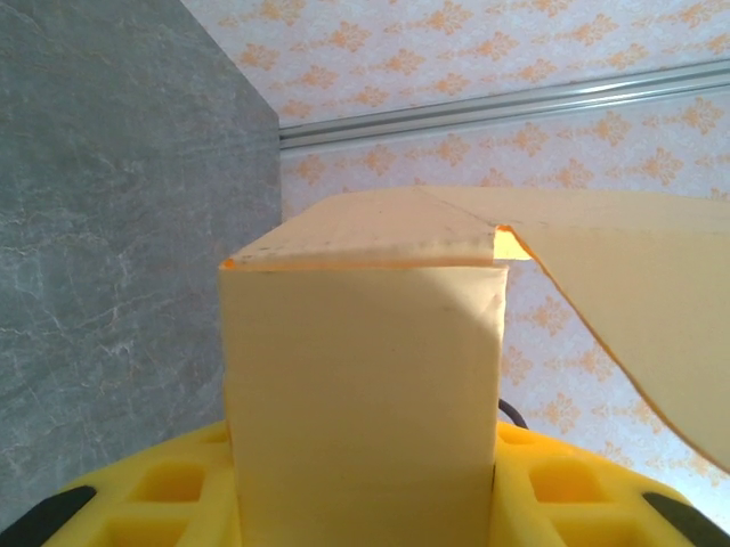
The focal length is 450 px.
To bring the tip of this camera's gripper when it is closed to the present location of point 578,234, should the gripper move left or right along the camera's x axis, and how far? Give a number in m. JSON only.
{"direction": "right", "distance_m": 0.028}

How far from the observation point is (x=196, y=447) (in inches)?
2.98

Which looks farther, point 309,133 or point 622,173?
point 309,133

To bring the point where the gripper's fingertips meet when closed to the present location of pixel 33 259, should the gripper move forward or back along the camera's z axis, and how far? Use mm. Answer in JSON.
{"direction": "forward", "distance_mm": 196}

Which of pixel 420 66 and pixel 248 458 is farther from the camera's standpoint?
pixel 420 66

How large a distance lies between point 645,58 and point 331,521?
0.788 m

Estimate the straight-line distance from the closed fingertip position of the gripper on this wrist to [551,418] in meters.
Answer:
0.656

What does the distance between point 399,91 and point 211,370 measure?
0.497m

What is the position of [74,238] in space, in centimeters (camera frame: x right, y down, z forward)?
(-20.6, -2.6, 32.2)

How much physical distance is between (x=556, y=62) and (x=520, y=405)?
0.503 metres

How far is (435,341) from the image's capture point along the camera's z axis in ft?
0.187

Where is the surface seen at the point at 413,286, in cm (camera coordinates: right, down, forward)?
(0.7, 0.2, 5.6)

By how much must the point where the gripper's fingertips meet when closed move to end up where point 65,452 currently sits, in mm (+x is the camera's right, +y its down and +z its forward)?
(-200, 86, 207)

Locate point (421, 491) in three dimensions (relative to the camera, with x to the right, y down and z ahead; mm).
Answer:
(9, 30, 62)

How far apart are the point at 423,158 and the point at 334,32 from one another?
0.874 feet

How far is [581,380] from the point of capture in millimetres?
654

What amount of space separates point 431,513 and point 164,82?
0.488 meters

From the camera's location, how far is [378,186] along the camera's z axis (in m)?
0.768

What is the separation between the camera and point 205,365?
47.6 centimetres

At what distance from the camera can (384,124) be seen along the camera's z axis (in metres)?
0.756

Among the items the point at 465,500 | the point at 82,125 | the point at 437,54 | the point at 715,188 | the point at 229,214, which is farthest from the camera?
the point at 715,188

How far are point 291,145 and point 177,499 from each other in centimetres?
77.5

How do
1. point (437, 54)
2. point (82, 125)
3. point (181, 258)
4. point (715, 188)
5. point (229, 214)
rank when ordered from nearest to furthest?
point (82, 125) → point (181, 258) → point (229, 214) → point (437, 54) → point (715, 188)

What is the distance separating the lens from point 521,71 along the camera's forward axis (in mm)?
655

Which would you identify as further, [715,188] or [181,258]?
[715,188]

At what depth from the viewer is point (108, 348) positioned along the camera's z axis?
0.345 meters

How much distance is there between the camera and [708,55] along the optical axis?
25.15 inches
